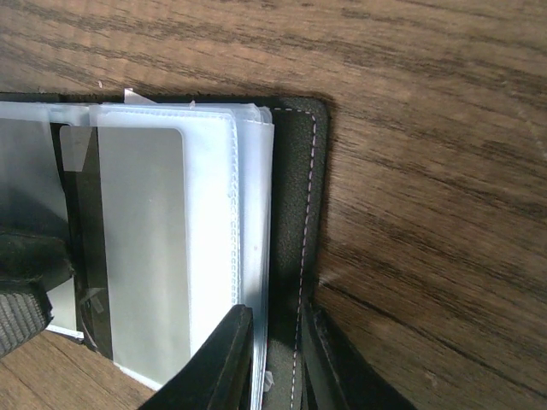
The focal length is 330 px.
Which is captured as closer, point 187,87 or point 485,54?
point 485,54

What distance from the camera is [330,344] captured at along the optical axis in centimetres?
6.9

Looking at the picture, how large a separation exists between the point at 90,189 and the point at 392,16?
0.336 feet

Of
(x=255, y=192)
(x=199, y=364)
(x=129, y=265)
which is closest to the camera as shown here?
(x=199, y=364)

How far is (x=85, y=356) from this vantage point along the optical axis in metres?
0.150

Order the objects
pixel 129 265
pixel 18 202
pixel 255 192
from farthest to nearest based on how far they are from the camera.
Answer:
pixel 18 202 > pixel 129 265 > pixel 255 192

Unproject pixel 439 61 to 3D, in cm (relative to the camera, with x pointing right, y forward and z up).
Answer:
(3.7, 7.2, 3.2)

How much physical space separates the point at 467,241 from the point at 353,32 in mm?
56

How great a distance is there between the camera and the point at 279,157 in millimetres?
87

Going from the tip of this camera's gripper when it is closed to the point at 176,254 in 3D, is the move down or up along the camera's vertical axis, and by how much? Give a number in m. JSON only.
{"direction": "up", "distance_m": 0.020}

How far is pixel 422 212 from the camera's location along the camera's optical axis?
0.079 metres

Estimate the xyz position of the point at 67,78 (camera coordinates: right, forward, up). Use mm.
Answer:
(-76, 123, 47)

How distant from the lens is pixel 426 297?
8.3cm

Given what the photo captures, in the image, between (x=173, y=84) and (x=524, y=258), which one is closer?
(x=524, y=258)

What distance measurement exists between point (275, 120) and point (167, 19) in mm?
49

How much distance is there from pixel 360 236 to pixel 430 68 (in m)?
0.042

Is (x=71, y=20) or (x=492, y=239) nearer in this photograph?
(x=492, y=239)

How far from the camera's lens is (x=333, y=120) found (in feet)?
0.277

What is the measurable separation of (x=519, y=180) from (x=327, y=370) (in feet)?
0.184

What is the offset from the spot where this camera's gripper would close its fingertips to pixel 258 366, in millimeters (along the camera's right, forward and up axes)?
(-6, 4, -14)

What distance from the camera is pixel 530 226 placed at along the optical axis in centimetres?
7.1

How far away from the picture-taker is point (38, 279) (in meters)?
0.105

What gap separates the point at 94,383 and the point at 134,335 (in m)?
0.060

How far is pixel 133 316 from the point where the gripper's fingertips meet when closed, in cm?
5.2

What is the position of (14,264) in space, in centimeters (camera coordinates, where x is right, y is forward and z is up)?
(-8.1, 10.4, -1.9)

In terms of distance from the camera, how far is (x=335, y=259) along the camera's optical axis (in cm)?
9.1

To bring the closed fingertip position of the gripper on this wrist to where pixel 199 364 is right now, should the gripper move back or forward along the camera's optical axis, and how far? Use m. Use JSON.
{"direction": "back", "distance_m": 0.034}
